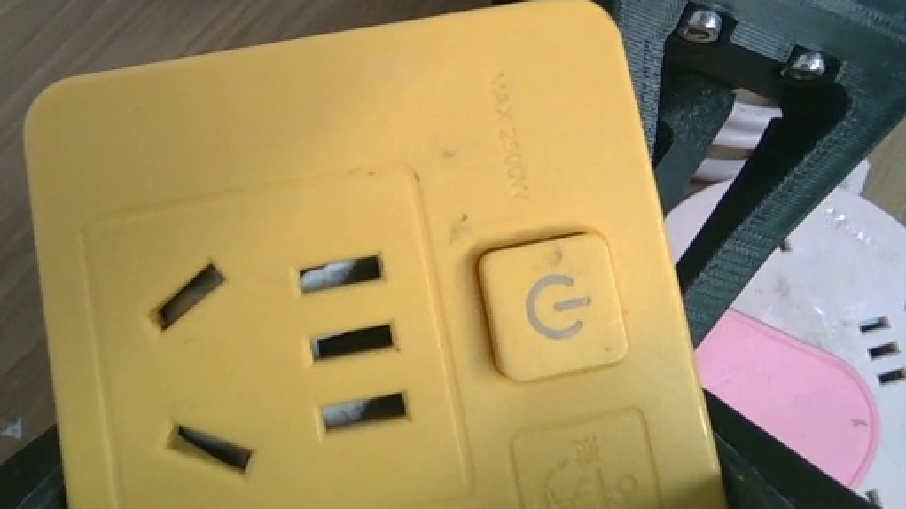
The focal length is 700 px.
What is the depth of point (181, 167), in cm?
6.7
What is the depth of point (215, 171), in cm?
6.7
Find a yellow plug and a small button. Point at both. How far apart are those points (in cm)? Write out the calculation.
Yellow plug: pixel (369, 337), depth ~ 6.7 cm
Small button: pixel (550, 289), depth ~ 6.7 cm
Difference in the image plane ~ 1.8 cm
Depth difference = 6.7 - 6.7 = 0.0 cm
Straight-line distance = sqrt(difference in the image plane**2 + depth difference**2) = sqrt(1.8**2 + 0.0**2) = 1.8 cm
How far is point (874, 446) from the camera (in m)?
0.161
